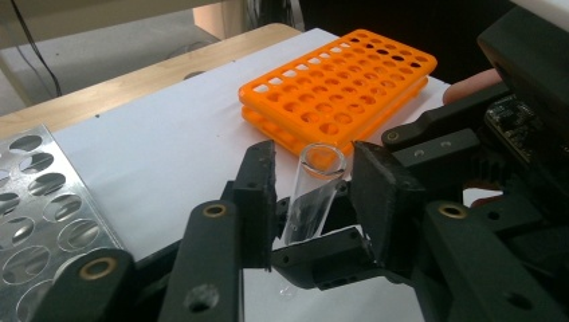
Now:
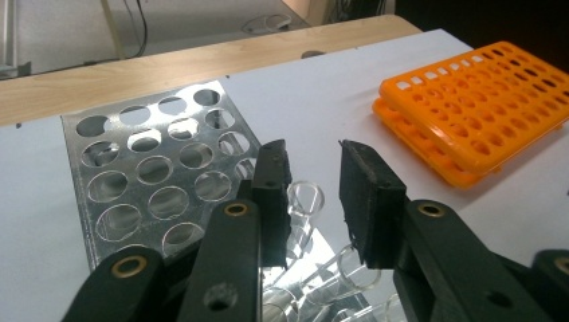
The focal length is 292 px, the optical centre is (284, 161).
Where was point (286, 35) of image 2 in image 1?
[167, 63]
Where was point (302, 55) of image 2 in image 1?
[184, 78]
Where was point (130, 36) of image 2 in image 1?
[43, 93]
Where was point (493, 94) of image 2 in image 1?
[345, 77]
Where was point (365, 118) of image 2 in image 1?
[240, 125]
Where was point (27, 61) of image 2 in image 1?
out of view
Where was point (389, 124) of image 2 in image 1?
[257, 126]
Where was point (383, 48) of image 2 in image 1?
[260, 56]
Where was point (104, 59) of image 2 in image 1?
hidden
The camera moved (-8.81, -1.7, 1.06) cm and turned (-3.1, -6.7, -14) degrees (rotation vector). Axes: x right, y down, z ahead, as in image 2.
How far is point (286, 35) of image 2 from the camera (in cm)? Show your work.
In image 1: (167, 63)
Lens distortion: small
Without the rotation = (167, 63) rotated by (3.1, 6.7, 14) degrees = (231, 28)
Disparity in x = 231 − 286 = -55 px
Pixels from centre = 231 − 284 = -53 px
Depth = (focal length × move right − pixels from centre × move ahead) / disparity = (292 × (-8.81) − (-53) × 1.06) / (-55) = (-2572.52 − (-56.18)) / (-55) = -2516.34 / (-55) = 45.8 cm
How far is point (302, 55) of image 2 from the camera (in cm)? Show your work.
In image 1: (184, 78)
Lens distortion: small
Without the rotation = (184, 78) rotated by (3.1, 6.7, 14) degrees = (243, 46)
Disparity in x = 243 − 302 = -59 px
Pixels from centre = 243 − 284 = -41 px
Depth = (focal length × move right − pixels from centre × move ahead) / disparity = (292 × (-8.81) − (-41) × 1.06) / (-59) = (-2572.52 − (-43.46)) / (-59) = -2529.06 / (-59) = 42.9 cm
